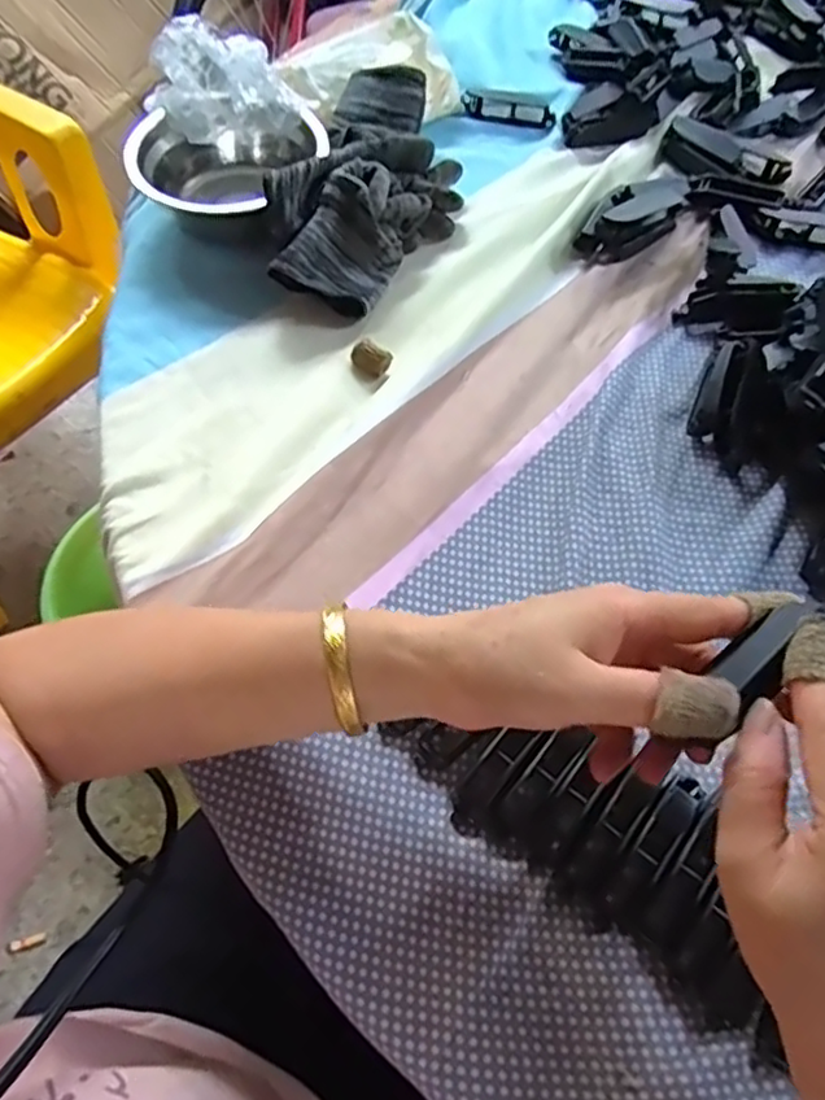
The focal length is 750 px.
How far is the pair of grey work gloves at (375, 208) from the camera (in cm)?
52.6
